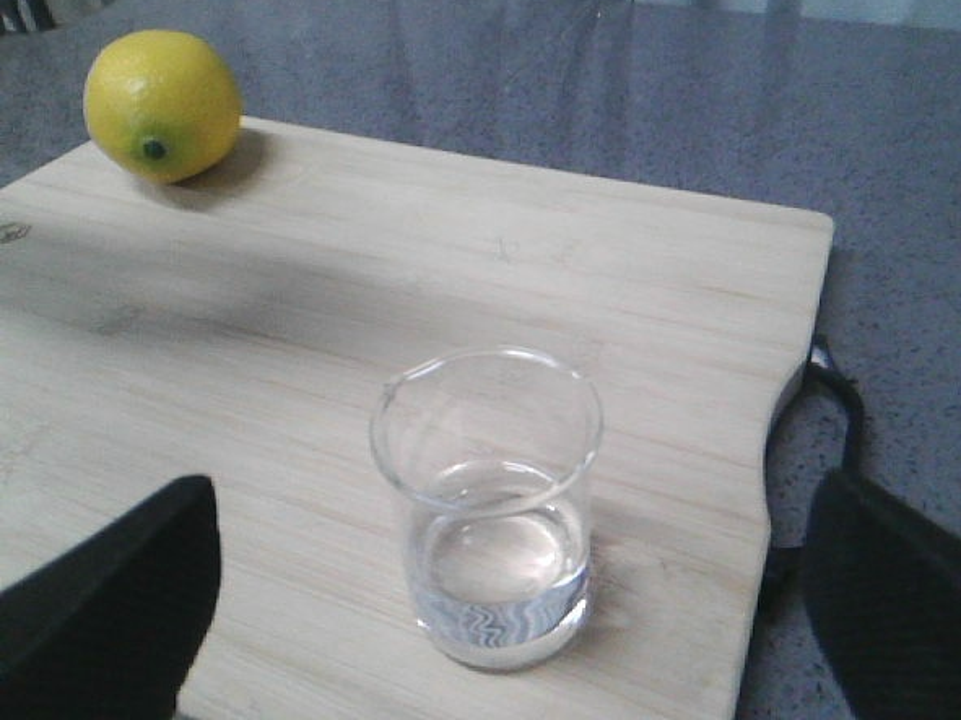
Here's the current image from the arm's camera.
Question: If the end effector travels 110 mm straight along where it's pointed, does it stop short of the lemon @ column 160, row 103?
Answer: yes

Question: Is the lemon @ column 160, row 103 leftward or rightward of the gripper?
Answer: left

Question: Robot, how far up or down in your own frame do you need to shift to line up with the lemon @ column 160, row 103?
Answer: 33 mm up

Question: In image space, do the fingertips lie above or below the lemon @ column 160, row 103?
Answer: below

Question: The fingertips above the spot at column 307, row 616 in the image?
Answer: yes

